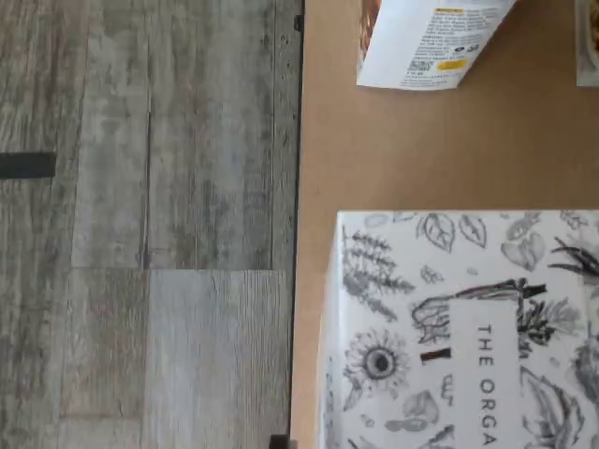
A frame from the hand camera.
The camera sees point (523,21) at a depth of 0.334 m.
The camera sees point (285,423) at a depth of 0.370 m.
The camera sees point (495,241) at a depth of 0.132 m.
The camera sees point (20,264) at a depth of 0.382 m.
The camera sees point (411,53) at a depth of 0.280 m.
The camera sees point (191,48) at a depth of 0.409 m.
